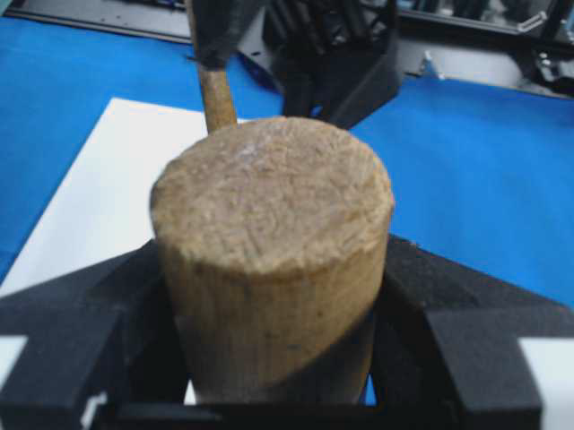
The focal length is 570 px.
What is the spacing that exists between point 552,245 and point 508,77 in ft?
0.984

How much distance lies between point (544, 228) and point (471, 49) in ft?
1.108

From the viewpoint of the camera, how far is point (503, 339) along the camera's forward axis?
0.092 meters

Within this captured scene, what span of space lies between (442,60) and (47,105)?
475 millimetres

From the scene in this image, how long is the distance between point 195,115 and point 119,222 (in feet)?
0.525

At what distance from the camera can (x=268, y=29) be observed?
64.7 centimetres

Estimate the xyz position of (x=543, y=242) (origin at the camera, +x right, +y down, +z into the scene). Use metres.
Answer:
(0.234, 0.027, 0.500)

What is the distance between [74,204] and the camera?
0.452m

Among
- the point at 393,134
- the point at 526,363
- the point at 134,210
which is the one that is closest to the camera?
the point at 526,363

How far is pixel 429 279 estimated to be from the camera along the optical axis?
0.377 ft

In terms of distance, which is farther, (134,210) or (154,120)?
(154,120)

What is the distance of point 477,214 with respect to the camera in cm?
51.4

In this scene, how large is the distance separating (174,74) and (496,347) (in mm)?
565

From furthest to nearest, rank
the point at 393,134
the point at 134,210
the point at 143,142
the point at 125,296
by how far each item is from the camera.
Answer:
the point at 393,134 > the point at 143,142 > the point at 134,210 > the point at 125,296

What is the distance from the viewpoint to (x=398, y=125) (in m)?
0.597

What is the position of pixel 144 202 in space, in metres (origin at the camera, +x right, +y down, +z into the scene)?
(-0.108, -0.007, 0.463)

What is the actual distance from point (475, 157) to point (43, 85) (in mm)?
439

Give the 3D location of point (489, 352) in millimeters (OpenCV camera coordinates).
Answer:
(34, 22, 90)

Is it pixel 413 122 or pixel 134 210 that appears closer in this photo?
pixel 134 210

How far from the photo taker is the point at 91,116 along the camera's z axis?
1.781 feet

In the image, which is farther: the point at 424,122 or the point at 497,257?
the point at 424,122

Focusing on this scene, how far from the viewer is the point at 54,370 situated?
0.297 feet

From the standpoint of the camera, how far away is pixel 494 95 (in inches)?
26.07
